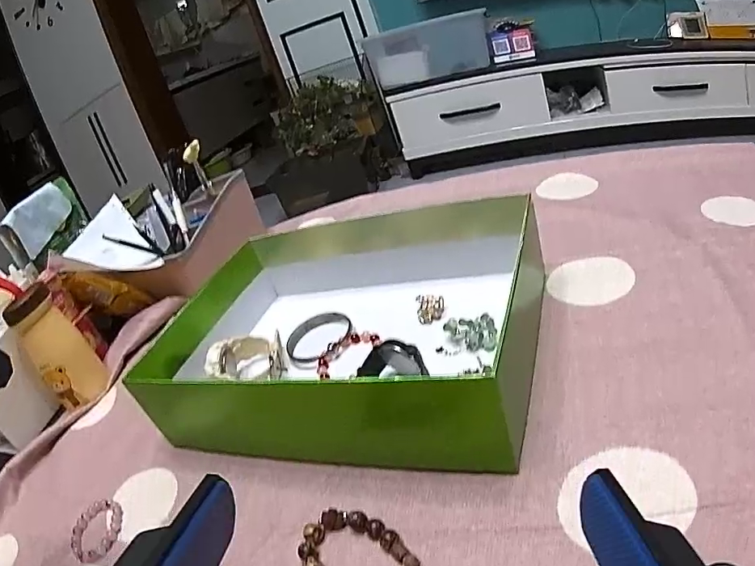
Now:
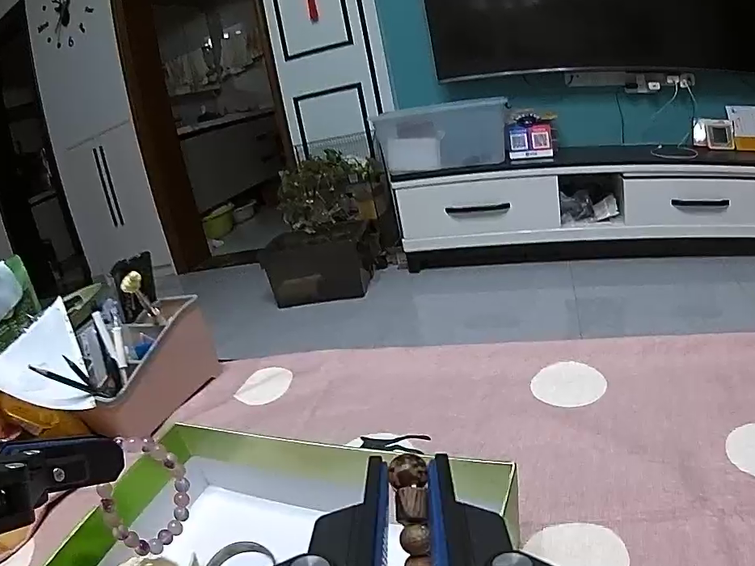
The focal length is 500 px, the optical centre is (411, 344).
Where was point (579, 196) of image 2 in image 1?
[564, 91]
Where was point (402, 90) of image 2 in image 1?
[383, 15]
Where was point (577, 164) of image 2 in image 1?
[559, 61]
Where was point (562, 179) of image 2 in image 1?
[546, 77]
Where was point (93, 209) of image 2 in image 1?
[94, 175]
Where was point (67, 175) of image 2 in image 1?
[64, 147]
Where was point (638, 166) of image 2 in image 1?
[617, 58]
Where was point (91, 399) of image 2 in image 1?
[160, 260]
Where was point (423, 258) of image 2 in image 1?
[423, 164]
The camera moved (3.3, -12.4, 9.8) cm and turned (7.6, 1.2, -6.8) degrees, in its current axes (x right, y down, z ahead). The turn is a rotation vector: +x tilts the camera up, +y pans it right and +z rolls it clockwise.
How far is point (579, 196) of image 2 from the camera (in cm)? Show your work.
Match in image 1: (564, 91)
Lens distortion: too large to triangulate
Estimated depth ≈ 172.2 cm
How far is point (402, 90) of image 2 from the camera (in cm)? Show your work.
Match in image 1: (383, 15)
Lens distortion: too large to triangulate
Estimated depth ≈ 187.7 cm
